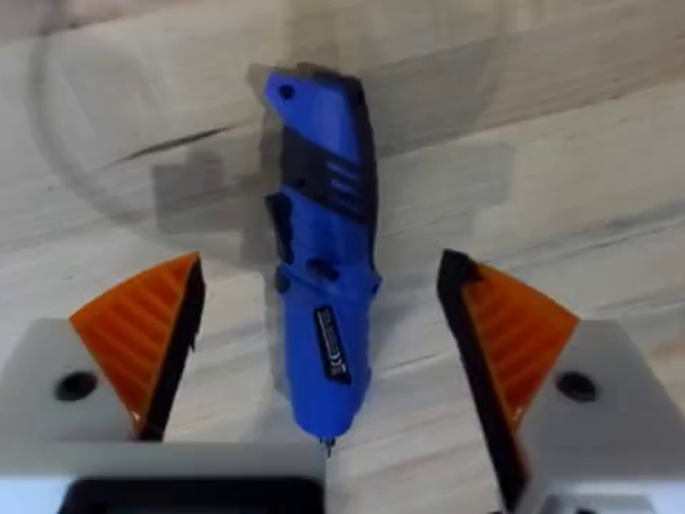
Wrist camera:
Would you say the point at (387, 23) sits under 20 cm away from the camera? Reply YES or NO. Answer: NO
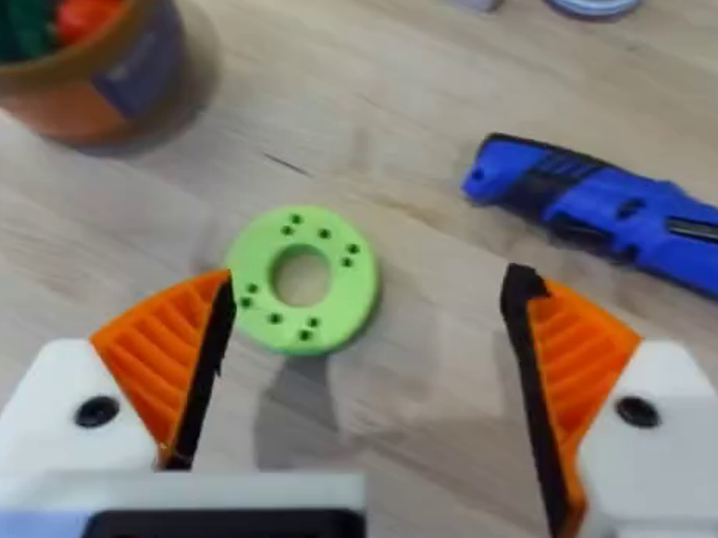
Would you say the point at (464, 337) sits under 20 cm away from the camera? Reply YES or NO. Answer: NO
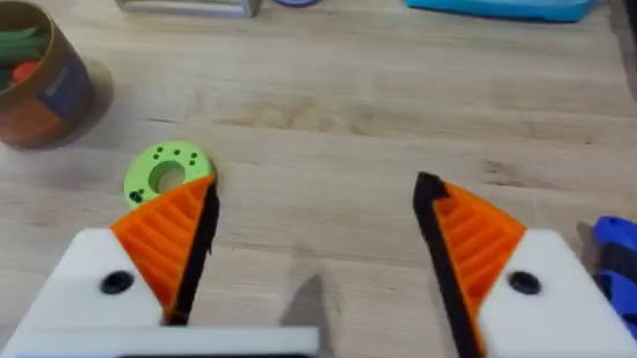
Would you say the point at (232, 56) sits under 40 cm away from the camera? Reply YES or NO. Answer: NO
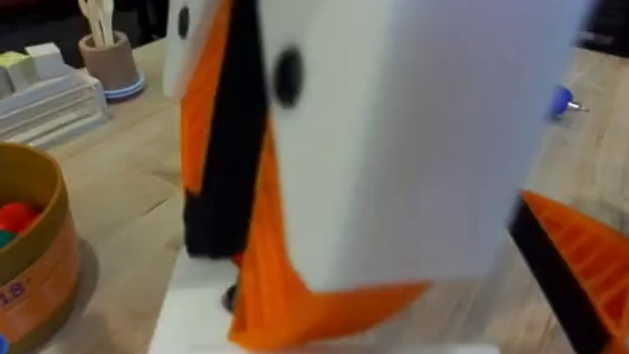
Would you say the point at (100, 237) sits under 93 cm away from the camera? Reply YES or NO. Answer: YES
